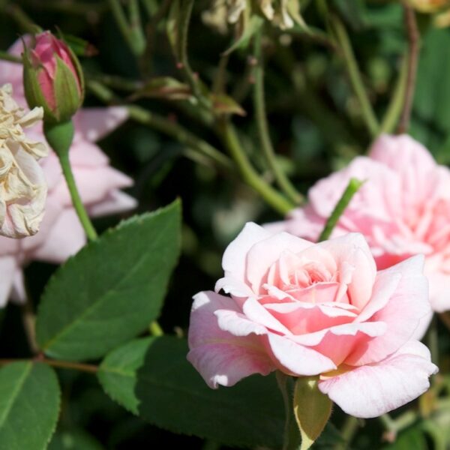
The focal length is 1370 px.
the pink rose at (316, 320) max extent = 6.6cm.
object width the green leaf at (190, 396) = 2.8cm.
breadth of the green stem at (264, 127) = 0.3cm.
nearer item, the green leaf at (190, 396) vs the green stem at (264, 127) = The green leaf.
